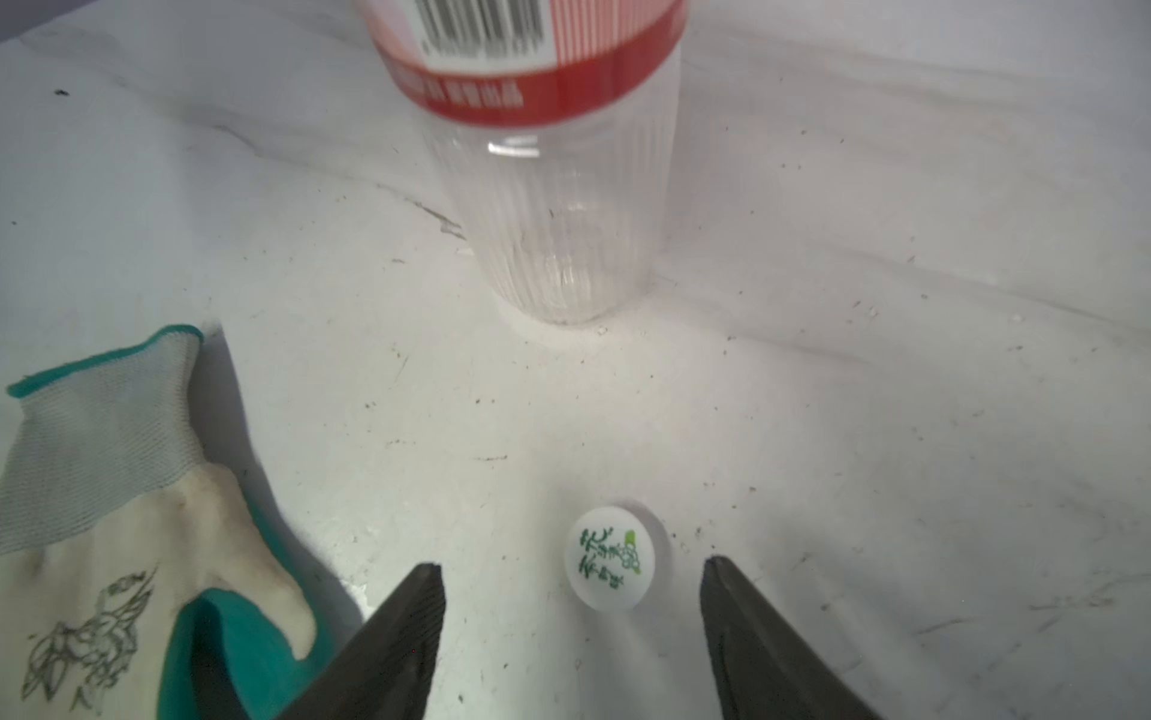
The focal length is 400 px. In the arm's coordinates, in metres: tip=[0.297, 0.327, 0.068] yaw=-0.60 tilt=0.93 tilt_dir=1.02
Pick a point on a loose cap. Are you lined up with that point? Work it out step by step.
Loose cap: pixel (609, 558)
Where the gripper would land if it went straight down: (579, 578)
Offset right in the picture ≈ 0.010 m
Offset up in the picture ≈ 0.005 m
Picture right, in the arm's axes = (cos(yaw), sin(yaw)) = (cos(-0.60), sin(-0.60)) = (0.825, -0.565)
Picture up, in the arm's axes = (-sin(yaw), cos(yaw)) = (0.565, 0.825)
Move = offset right * picture right + offset up * picture up = 0.010 * (0.825, -0.565) + 0.005 * (0.565, 0.825) = (0.011, -0.002) m
Goal = tip + move = (0.297, 0.327) + (0.011, -0.002) = (0.308, 0.325) m
Length of the move = sqrt(0.011^2 + (-0.002)^2) = 0.011 m
Lined up (within 0.02 m)? 0.011 < 0.02, so yes
